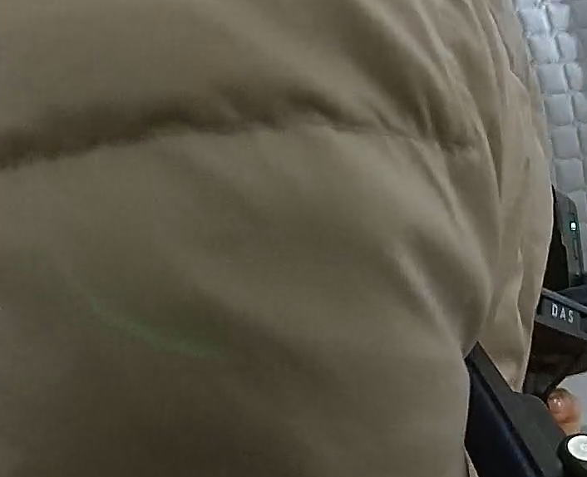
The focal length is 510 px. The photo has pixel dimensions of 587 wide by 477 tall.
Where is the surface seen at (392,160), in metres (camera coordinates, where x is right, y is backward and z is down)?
(0.014, -0.071, -0.011)

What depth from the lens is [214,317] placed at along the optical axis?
0.202ft

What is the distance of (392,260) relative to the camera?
70 millimetres

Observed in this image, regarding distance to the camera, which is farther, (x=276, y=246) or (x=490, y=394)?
(x=490, y=394)

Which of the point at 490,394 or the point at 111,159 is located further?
the point at 490,394

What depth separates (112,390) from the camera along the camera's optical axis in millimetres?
59

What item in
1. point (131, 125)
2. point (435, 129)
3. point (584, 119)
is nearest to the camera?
point (131, 125)

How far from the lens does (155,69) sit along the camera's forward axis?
0.184 ft

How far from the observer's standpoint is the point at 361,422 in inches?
2.77

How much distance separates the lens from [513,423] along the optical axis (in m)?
0.087

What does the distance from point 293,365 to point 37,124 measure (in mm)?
44

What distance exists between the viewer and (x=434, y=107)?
0.250 ft

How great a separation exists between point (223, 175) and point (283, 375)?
0.026 metres

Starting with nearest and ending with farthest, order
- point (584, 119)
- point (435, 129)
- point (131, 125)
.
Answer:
point (131, 125) → point (435, 129) → point (584, 119)

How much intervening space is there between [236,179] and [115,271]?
1.8 centimetres

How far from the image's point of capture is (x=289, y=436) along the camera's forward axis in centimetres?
6.6

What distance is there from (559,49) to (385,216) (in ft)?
3.783

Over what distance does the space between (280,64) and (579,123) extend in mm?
1185

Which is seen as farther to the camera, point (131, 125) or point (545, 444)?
point (545, 444)

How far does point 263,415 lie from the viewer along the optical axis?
0.065 meters

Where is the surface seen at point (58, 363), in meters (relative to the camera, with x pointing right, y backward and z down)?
(-0.029, -0.058, 0.016)

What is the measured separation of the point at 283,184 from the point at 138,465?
0.042 meters

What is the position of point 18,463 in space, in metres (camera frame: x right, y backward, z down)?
(-0.039, -0.061, 0.033)
